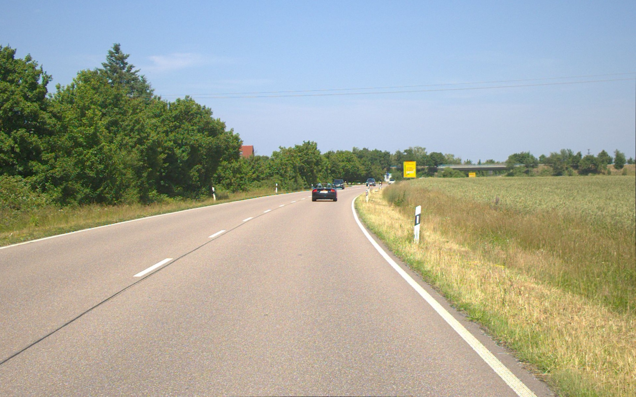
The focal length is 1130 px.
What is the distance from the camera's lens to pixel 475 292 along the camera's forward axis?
14513mm

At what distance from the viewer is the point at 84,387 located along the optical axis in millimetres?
8236

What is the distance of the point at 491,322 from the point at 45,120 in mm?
37416

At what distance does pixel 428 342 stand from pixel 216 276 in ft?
24.1

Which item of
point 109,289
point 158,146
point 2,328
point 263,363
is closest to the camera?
point 263,363

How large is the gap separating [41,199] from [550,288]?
29919mm

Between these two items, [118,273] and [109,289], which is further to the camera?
[118,273]

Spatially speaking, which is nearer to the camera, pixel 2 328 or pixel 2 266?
pixel 2 328

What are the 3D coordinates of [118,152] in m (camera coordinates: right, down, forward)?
(-9.83, -2.07, 56.40)

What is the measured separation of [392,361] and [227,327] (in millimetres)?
2636

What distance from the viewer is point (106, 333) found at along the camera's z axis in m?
11.0

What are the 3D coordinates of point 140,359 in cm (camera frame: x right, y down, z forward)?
(-147, 138, 950)

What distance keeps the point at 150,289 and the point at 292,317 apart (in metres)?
3.58

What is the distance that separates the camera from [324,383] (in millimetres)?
8564

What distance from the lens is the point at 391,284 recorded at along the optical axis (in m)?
16.5

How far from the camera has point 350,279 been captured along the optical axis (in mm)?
17138

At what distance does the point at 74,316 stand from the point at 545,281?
892cm

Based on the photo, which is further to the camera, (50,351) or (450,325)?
(450,325)

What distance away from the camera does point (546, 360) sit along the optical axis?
9.36m

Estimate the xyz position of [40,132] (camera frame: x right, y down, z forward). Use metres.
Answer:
(-11.36, -2.56, 46.85)

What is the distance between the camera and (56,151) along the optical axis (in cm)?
4647

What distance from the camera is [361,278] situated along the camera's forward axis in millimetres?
17462

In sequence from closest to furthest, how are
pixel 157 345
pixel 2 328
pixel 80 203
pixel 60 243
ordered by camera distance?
pixel 157 345 < pixel 2 328 < pixel 60 243 < pixel 80 203
